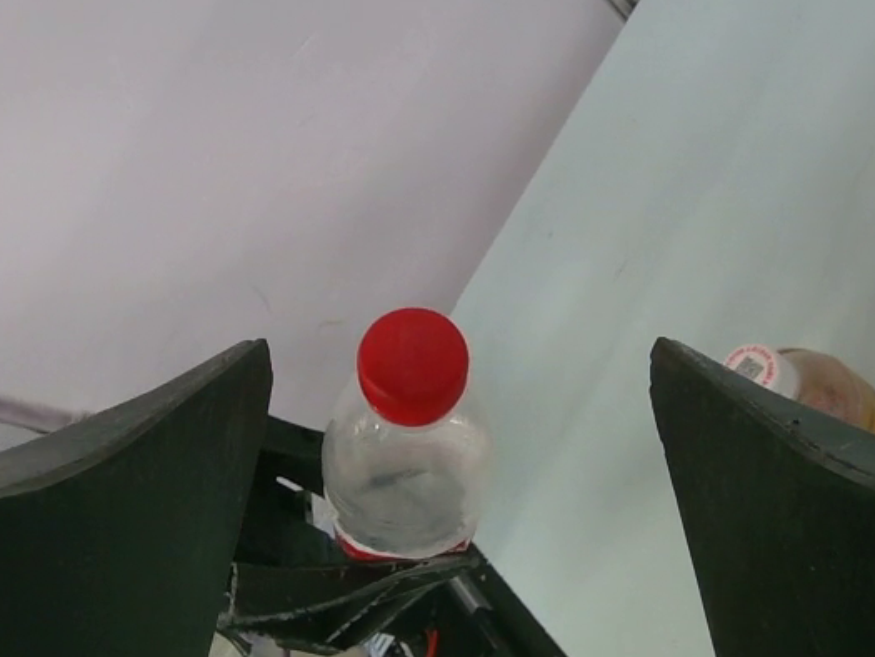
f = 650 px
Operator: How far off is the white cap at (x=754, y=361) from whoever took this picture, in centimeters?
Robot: 30.2
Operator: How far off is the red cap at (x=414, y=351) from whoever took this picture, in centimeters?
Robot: 17.7
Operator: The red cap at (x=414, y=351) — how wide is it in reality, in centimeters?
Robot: 3.0
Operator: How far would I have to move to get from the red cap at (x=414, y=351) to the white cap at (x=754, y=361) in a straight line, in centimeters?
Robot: 19.5
